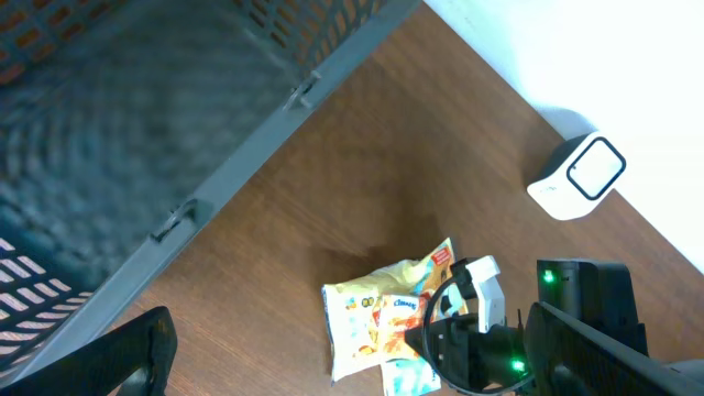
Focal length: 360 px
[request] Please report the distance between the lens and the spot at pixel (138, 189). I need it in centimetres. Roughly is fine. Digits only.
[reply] 40
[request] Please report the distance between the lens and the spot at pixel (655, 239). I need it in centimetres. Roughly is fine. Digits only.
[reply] 68
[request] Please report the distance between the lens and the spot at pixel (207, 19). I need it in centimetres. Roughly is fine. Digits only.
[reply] 46
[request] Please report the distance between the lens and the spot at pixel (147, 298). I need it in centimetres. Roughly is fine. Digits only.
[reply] 42
